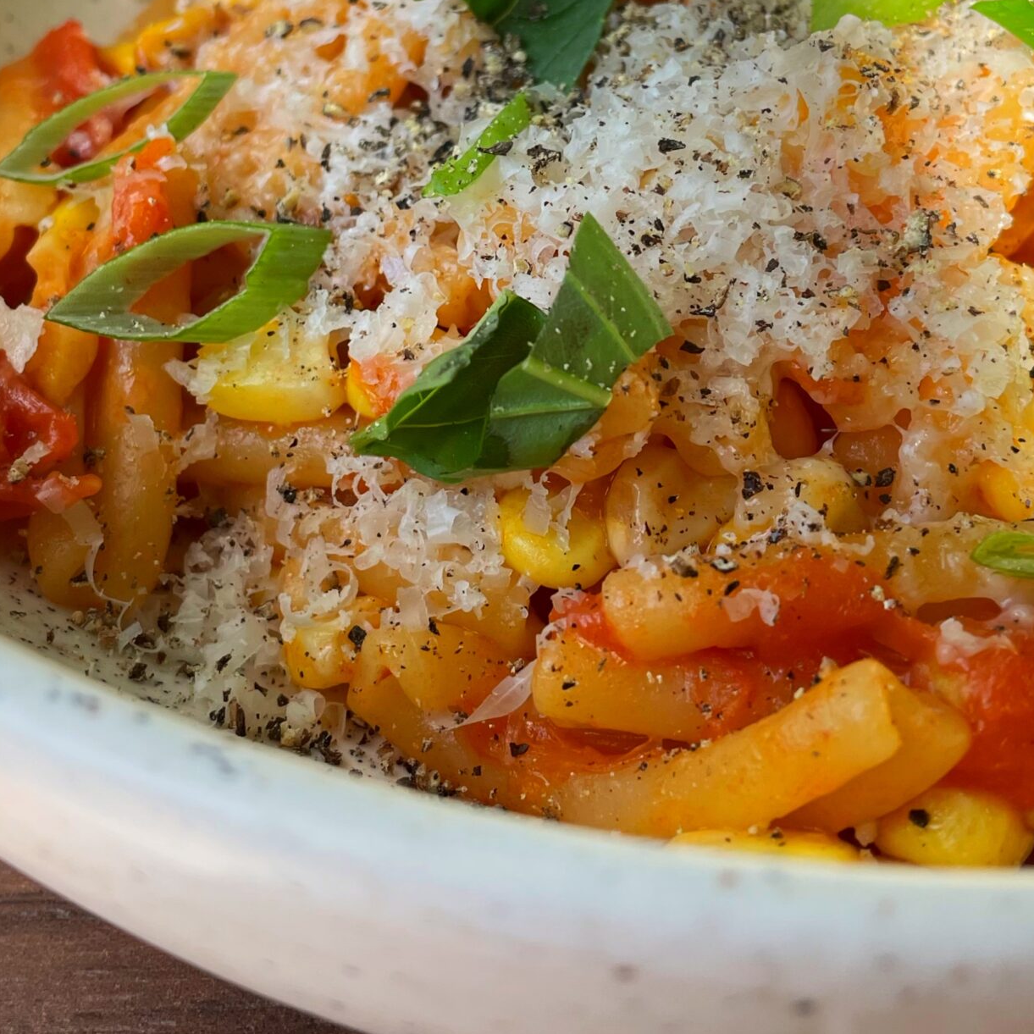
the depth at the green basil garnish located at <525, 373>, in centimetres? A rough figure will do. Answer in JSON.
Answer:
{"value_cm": 20}
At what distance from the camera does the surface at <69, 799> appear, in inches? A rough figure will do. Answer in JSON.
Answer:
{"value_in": 6}
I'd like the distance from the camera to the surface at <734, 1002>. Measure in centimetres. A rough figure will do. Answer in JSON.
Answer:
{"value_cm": 15}
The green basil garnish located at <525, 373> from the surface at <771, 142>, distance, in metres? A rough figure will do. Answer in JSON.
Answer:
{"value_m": 0.03}
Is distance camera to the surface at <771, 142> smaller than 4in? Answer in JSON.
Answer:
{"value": false}
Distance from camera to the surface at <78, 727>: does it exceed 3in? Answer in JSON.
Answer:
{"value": true}
